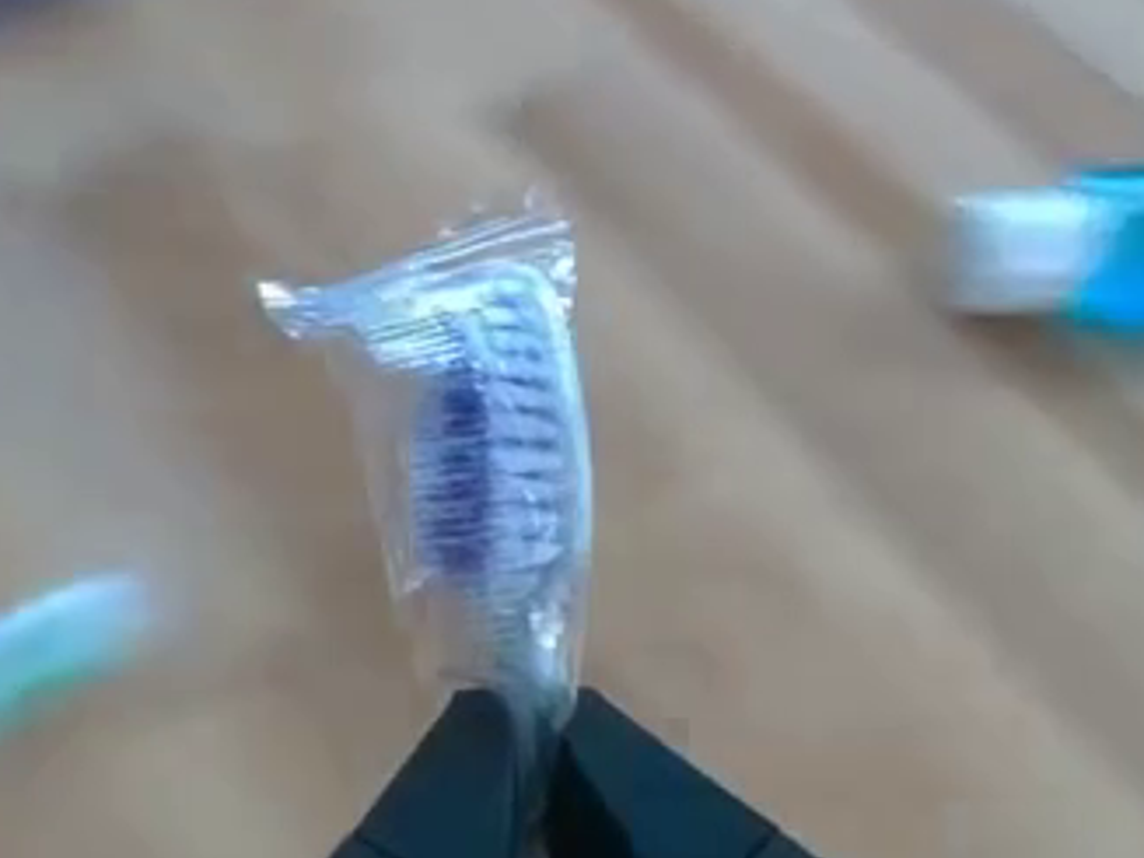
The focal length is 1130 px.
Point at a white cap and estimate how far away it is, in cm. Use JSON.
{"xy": [1026, 232], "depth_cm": 20.7}
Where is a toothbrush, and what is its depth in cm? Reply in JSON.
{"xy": [54, 642], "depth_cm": 19.1}
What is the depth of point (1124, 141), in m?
0.237
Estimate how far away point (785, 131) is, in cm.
24.3
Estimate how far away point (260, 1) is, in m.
0.264
